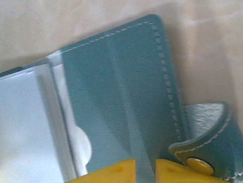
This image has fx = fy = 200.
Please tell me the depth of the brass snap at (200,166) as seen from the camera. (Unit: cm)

7.6 cm

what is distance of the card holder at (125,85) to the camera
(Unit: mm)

91 mm

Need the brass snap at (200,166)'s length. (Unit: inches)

0.4 in

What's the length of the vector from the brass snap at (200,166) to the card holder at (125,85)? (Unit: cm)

4.6 cm

